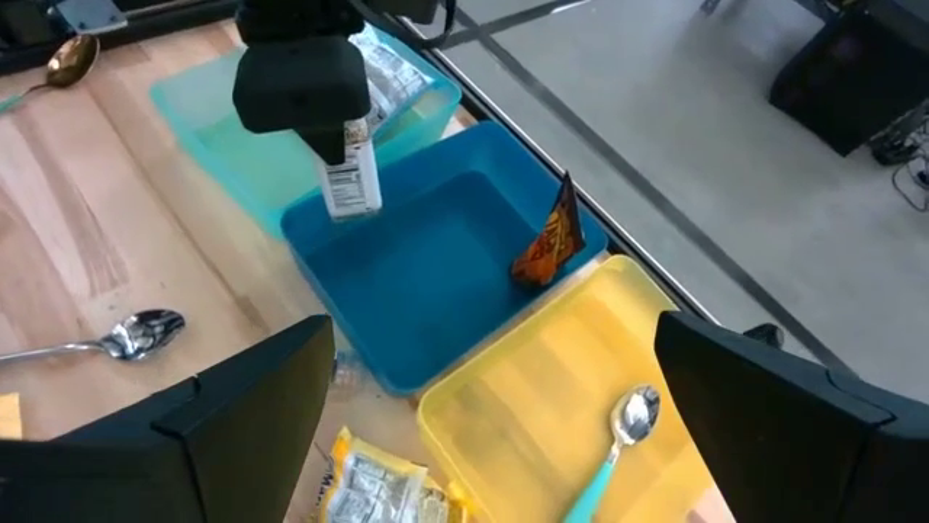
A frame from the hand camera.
(1) What is the remaining forward travel for the fingers to reach the yellow bin at x=552, y=392 (mm)? A rough figure will do. Spell it out.
Solution: two hundred seventy-three millimetres
(2) lateral offset of the teal-handled spoon at x=623, y=435 from the gripper fingers (mm)? A rough figure will do. Spell it out.
Solution: right: one hundred thirty-four millimetres
(3) Left or right of the gripper: the seasoning jar at x=350, y=180?
Solution: left
(4) Distance between end-effector fingertips and the orange wrapper at x=547, y=247 (mm)? A rough figure will do. Spell it out.
Solution: three hundred thirty-three millimetres
